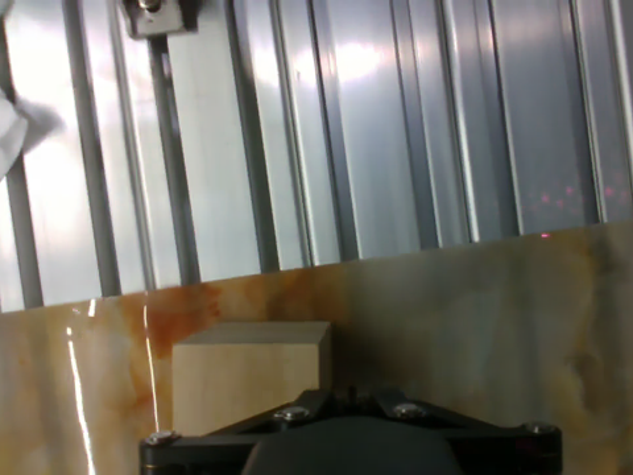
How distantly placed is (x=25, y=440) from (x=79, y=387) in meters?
0.039

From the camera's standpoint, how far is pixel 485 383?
0.285 meters

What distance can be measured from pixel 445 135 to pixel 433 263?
0.206 ft

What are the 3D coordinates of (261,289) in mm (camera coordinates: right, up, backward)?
(-27, -26, -297)

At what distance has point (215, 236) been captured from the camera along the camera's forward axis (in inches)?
11.86

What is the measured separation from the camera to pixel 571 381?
0.920 ft

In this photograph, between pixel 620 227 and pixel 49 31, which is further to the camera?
pixel 49 31

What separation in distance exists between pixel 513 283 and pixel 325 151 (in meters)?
0.112

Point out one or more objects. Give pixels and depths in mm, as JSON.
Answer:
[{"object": "ribbed metal table", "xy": [464, 119], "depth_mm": 286}]

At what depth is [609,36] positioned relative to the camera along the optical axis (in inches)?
10.90

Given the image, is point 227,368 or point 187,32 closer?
point 227,368

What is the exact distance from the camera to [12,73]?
31.1 centimetres

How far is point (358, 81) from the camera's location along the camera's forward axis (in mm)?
292

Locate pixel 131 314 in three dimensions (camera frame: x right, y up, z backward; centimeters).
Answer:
(-9.2, -3.8, -30.5)

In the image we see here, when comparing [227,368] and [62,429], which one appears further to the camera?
[62,429]

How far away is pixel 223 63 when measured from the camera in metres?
0.299

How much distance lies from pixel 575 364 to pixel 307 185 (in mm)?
156

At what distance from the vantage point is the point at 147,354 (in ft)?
0.997
